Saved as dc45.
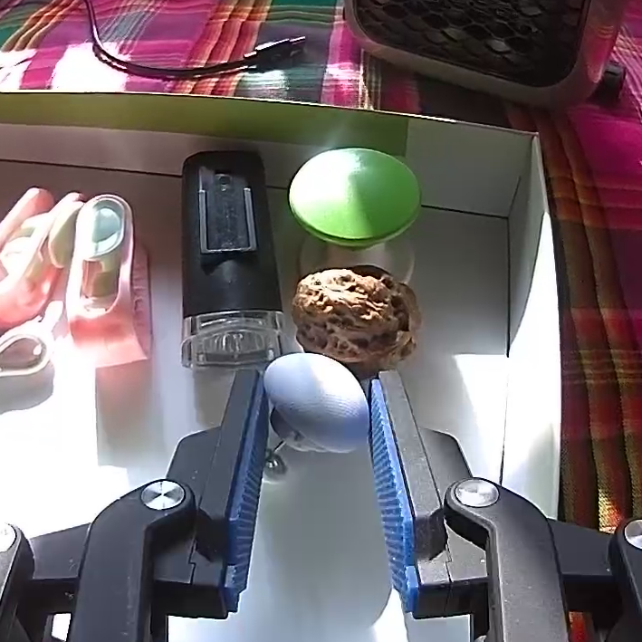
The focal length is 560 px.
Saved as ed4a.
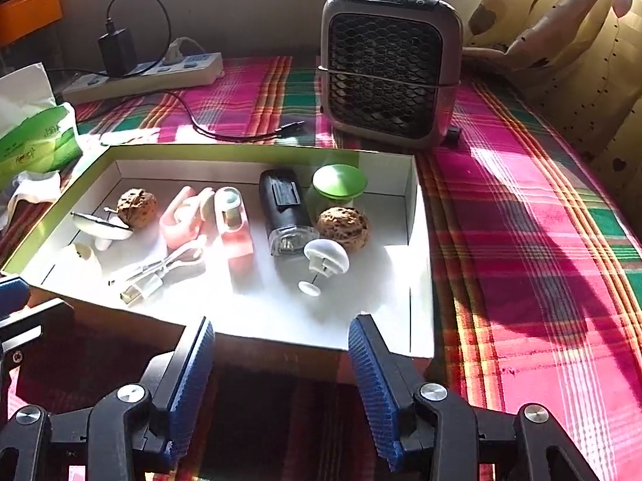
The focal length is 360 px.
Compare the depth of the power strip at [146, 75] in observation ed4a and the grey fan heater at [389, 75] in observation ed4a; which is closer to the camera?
The grey fan heater.
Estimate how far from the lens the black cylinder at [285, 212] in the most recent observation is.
21.3 cm.
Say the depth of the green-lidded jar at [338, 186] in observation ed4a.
21.2 cm.
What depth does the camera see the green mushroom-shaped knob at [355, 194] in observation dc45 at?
14.0 cm.
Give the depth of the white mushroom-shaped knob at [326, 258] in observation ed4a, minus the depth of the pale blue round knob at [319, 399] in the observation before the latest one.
7.9 cm.
